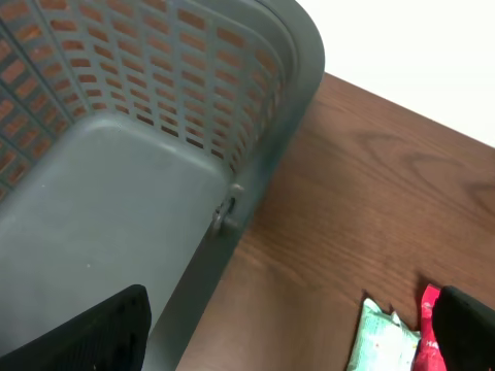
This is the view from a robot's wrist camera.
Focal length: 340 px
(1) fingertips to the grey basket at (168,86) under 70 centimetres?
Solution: Yes.
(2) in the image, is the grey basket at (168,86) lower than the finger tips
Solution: No.
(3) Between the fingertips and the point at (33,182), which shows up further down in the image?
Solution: The fingertips.
